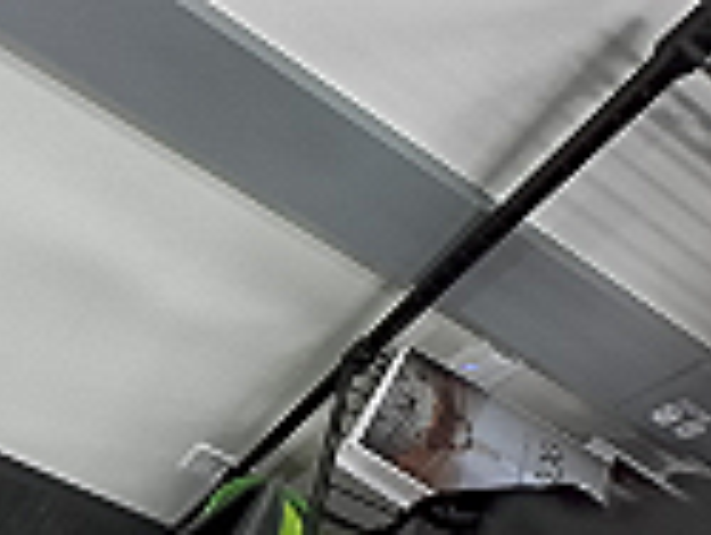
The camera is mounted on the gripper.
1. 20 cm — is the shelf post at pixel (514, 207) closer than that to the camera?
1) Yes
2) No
2
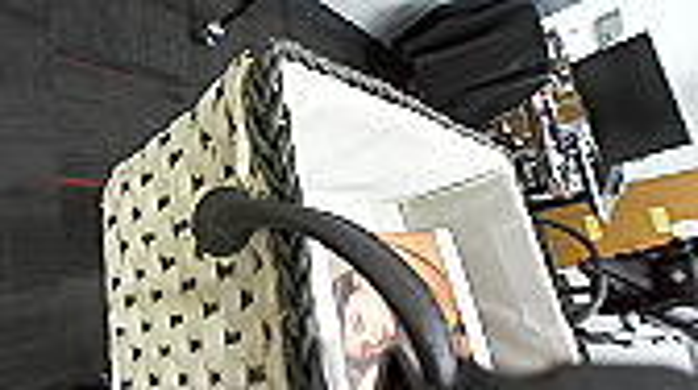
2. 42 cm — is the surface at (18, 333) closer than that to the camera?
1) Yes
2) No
2
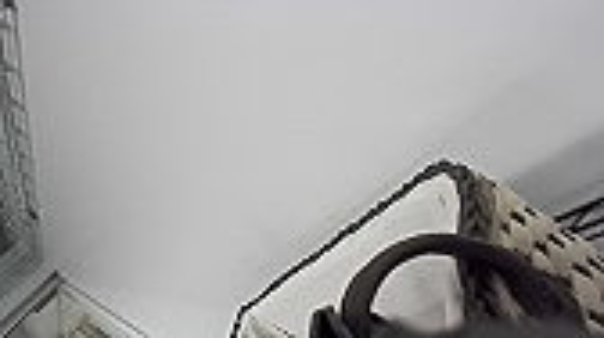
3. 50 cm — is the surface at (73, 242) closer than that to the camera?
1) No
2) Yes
1
